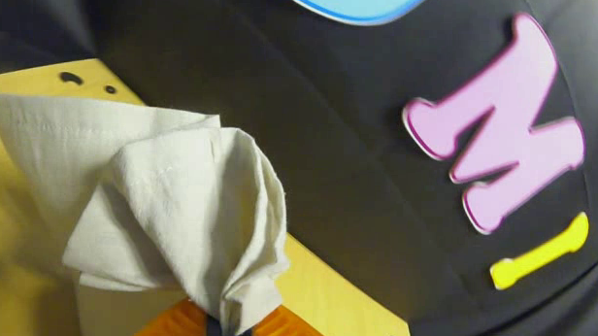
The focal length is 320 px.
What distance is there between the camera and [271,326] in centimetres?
10.5

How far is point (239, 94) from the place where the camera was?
18.44 inches

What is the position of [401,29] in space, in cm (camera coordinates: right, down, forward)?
(13.1, -18.1, 32.5)

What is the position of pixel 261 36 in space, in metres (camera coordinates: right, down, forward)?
(-0.045, -0.204, 0.389)

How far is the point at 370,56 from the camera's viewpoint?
0.364 meters

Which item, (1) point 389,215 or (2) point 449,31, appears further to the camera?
(1) point 389,215

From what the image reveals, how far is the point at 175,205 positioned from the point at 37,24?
2.088 ft

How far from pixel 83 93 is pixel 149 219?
0.455 m

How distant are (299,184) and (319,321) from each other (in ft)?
0.939

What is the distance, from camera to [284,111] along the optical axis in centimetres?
46.3

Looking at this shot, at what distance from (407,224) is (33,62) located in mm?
843

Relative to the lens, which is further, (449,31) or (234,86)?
(234,86)

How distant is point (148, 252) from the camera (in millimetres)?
125

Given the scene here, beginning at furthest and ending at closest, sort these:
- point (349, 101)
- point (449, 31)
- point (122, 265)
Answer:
point (349, 101)
point (449, 31)
point (122, 265)

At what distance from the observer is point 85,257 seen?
109 mm

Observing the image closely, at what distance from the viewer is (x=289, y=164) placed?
529 millimetres

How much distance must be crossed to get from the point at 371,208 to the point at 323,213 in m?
0.093

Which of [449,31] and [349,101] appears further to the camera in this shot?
[349,101]

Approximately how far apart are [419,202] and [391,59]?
10.75 inches

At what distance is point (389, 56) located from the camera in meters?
0.355

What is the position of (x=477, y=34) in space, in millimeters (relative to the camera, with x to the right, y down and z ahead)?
(226, -172, 299)

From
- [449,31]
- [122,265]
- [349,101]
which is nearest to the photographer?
[122,265]

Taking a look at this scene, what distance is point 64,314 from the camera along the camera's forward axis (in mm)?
182
